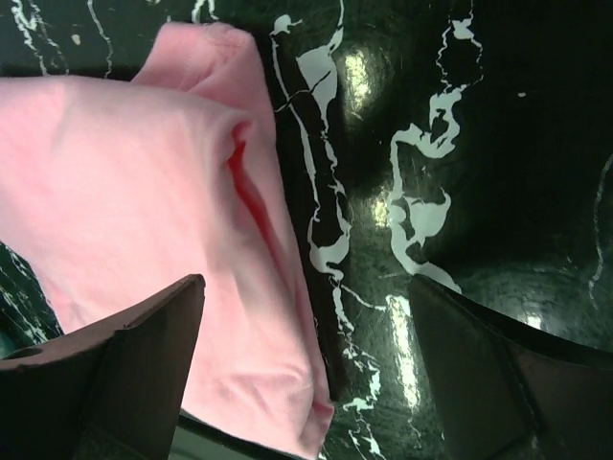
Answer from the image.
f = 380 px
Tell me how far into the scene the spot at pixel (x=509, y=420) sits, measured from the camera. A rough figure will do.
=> 8 centimetres.
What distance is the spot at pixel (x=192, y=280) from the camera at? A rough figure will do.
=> 14 centimetres.
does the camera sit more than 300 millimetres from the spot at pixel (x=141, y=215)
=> No.
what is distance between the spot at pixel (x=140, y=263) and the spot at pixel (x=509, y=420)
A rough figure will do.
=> 17 centimetres.
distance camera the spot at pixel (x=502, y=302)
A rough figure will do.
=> 14 centimetres.
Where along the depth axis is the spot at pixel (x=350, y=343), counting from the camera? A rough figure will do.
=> 19 centimetres.
